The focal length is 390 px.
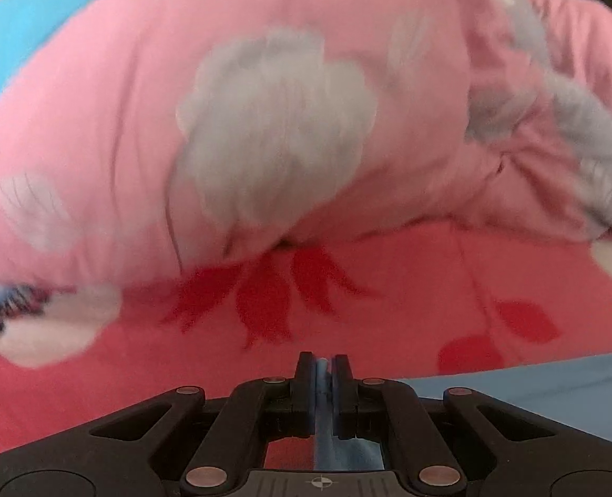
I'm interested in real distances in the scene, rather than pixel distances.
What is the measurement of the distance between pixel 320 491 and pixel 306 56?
0.583 feet

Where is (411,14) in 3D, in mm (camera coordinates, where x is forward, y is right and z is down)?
(184, 56, -130)

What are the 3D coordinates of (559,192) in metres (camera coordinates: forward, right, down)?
(0.293, 0.222, -0.052)

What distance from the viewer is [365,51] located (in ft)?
0.59

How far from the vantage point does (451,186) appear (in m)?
0.29

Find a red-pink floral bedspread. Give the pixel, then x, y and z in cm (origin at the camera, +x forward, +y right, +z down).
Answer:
(427, 303), at (24.1, 7.7, 3.5)

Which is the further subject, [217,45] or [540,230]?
[540,230]

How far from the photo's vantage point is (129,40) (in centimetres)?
16.8

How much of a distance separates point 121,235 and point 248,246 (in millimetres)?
70

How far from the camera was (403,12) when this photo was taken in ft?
0.60

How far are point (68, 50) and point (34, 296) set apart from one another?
0.16 m

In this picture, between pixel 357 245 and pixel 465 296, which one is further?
pixel 357 245

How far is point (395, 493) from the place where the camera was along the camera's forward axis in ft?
0.18

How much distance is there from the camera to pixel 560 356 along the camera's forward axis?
0.20 m

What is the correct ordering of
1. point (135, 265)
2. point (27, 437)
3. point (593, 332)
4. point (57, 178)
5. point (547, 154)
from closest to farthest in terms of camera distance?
point (27, 437)
point (57, 178)
point (135, 265)
point (593, 332)
point (547, 154)

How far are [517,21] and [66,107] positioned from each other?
1.206ft

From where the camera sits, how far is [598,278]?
0.898ft

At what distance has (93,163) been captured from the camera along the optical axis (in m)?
0.16
